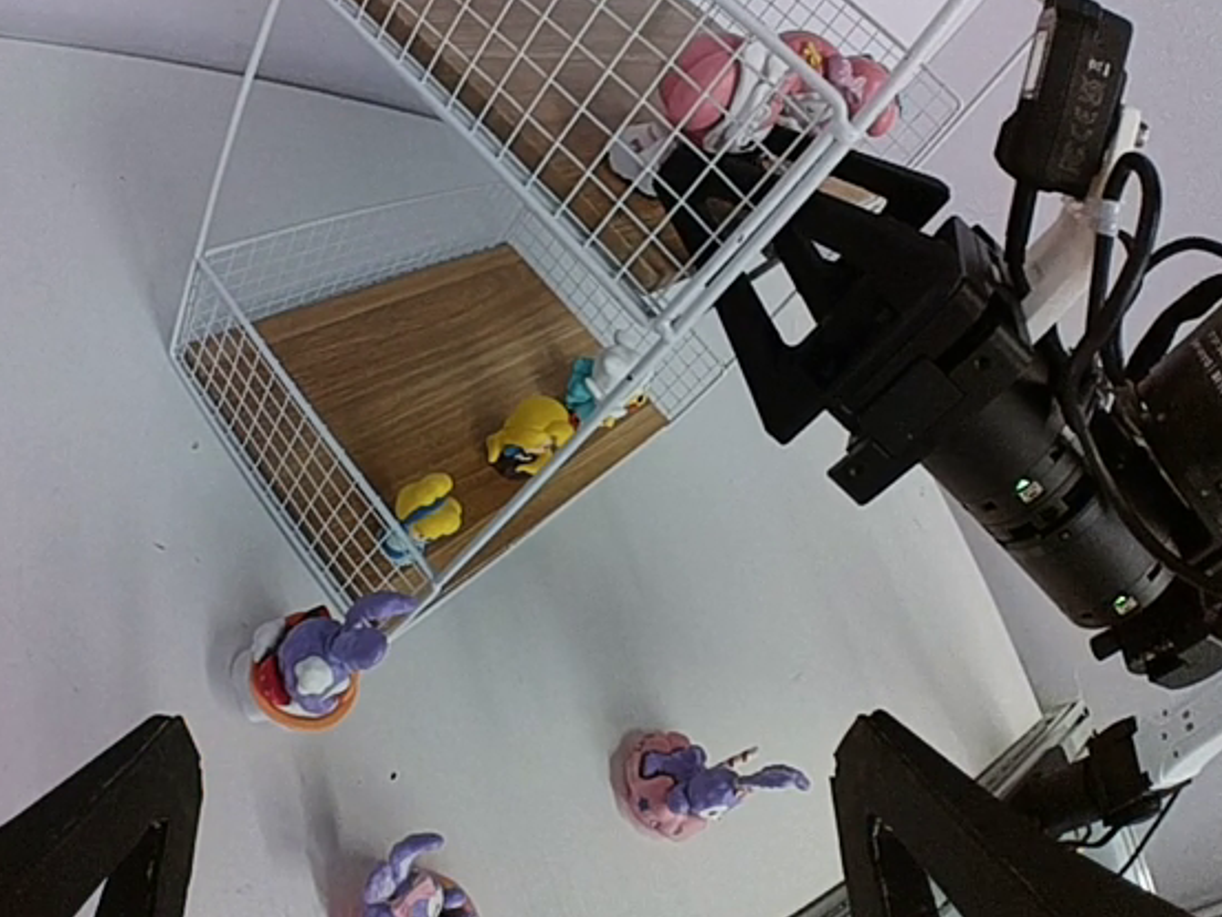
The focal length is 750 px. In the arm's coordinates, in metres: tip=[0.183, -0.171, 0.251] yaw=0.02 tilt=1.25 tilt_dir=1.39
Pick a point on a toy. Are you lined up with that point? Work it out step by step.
Toy: pixel (677, 794)
Where the gripper would land, going straight down: (207, 864)
Error right in the image ~ 0.217 m
Error up in the image ~ 0.055 m
Image right, in the arm's axes = (cos(yaw), sin(yaw)) = (cos(0.02), sin(0.02)) = (1.000, 0.020)
Image up, in the arm's axes = (-sin(yaw), cos(yaw)) = (-0.020, 1.000)
Move = error right * image right + error up * image up = 0.217 * (1.000, 0.020) + 0.055 * (-0.020, 1.000) = (0.216, 0.059) m
Goal = tip + move = (0.183, -0.171) + (0.216, 0.059) = (0.399, -0.112) m
Distance to move = sqrt(0.216**2 + 0.059**2) = 0.224 m
Lined up (within 0.02 m)? 0.224 >= 0.02, so no
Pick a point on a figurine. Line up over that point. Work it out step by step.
Figurine: pixel (538, 427)
Where the gripper would land, going straight down: (207, 864)
Error right in the image ~ 0.120 m
Error up in the image ~ 0.241 m
Image right, in the arm's axes = (cos(yaw), sin(yaw)) = (cos(0.02), sin(0.02)) = (1.000, 0.020)
Image up, in the arm's axes = (-sin(yaw), cos(yaw)) = (-0.020, 1.000)
Move = error right * image right + error up * image up = 0.120 * (1.000, 0.020) + 0.241 * (-0.020, 1.000) = (0.115, 0.243) m
Goal = tip + move = (0.183, -0.171) + (0.115, 0.243) = (0.298, 0.072) m
Distance to move = sqrt(0.115**2 + 0.243**2) = 0.269 m
Already lined up (within 0.02 m)? 0.269 >= 0.02, so no
